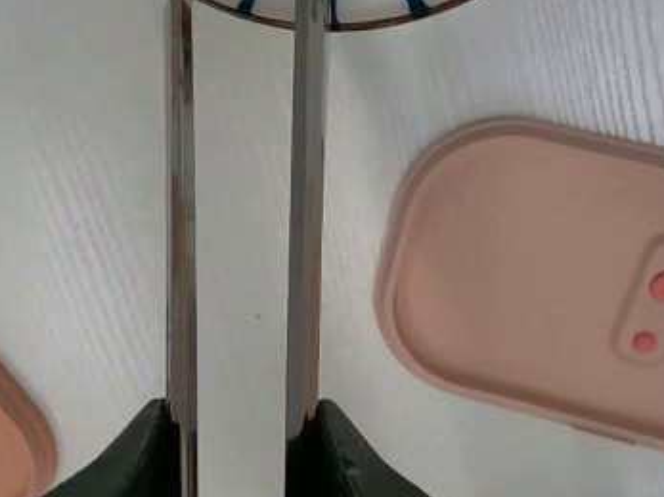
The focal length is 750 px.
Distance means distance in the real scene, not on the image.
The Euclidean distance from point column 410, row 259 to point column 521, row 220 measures 40 mm.
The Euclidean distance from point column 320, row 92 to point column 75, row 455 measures 195 mm.
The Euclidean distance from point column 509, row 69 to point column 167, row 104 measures 119 mm.
